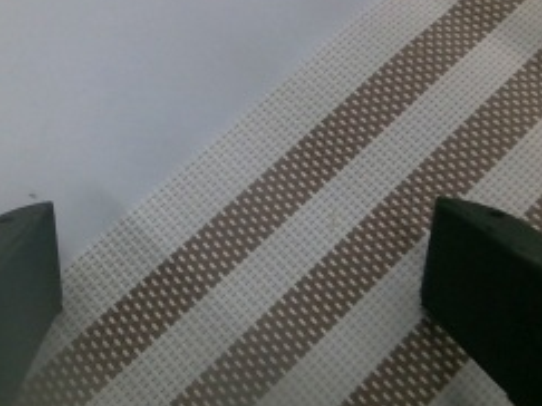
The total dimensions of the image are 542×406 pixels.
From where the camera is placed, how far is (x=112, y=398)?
0.096m

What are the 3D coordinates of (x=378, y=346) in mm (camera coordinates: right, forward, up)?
(22, 105, -30)

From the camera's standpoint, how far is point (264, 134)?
117mm

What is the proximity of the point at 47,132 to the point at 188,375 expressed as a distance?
6.6 centimetres

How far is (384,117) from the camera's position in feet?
0.397

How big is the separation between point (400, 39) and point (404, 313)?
0.224 feet

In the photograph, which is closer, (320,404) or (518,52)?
(320,404)

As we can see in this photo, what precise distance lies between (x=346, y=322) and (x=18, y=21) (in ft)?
0.368

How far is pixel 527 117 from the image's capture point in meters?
0.124

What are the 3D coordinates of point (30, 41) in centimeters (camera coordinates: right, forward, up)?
(-6.3, 11.9, 4.3)

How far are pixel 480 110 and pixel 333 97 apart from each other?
3.5cm

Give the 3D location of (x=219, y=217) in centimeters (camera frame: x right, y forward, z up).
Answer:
(-1.2, 10.9, -0.3)

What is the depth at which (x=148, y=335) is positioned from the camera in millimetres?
100

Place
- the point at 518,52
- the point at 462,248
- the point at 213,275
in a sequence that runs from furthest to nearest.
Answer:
the point at 518,52 → the point at 213,275 → the point at 462,248

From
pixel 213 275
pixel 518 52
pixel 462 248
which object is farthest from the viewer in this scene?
pixel 518 52

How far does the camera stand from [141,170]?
11.1 centimetres

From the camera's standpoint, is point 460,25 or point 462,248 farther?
point 460,25

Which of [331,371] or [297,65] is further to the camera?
[297,65]

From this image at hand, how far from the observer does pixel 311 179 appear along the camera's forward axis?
11.5 cm

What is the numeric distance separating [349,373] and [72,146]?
0.264 ft

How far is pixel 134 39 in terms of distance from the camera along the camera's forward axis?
122 mm

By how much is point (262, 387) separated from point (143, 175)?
0.175ft

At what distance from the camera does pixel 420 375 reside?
104mm
